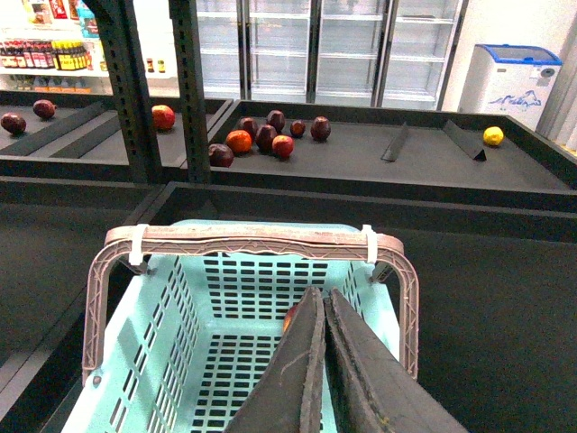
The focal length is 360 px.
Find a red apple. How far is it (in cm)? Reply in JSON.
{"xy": [283, 144], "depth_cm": 122.4}
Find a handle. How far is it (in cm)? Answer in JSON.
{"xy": [151, 239], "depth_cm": 30.6}
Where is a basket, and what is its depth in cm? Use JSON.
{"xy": [193, 333], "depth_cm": 54.2}
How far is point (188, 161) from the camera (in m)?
0.875
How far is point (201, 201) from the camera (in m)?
0.894
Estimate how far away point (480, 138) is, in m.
1.481
